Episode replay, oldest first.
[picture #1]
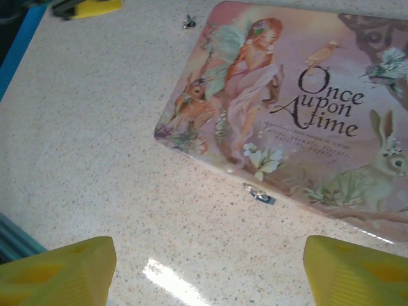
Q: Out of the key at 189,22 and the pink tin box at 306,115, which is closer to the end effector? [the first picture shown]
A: pink tin box
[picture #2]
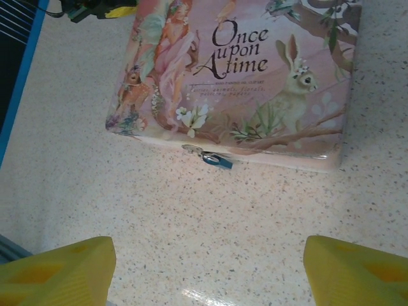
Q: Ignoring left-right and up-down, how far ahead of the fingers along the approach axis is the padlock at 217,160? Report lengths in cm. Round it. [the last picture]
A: 17
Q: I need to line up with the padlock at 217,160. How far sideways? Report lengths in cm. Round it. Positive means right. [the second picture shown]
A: +1
